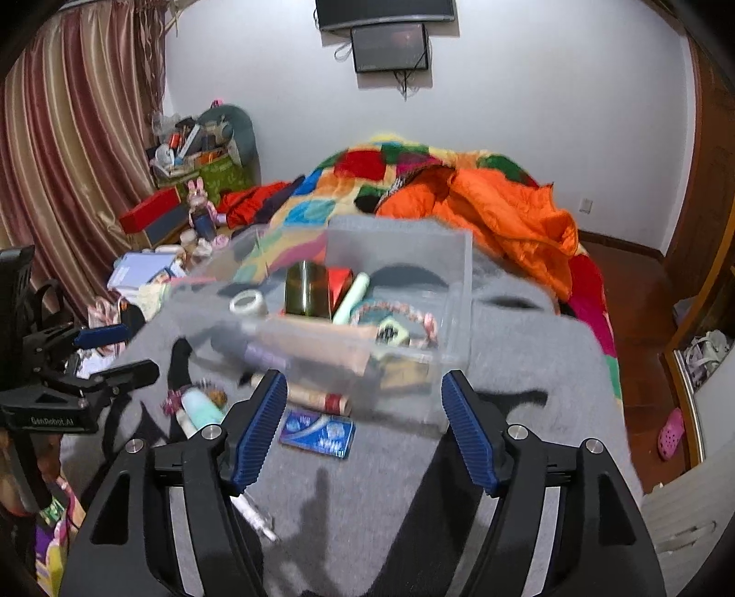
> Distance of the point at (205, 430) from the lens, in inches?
Approximately 2.7 inches.
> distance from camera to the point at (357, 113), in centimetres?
The point at (357, 113) sits about 139.2 centimetres away.
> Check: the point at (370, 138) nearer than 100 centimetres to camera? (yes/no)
No.
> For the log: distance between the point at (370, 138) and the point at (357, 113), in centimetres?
It's about 17.6 centimetres.
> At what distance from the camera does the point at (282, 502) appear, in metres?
0.143 metres.
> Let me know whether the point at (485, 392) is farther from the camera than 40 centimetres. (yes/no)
No.
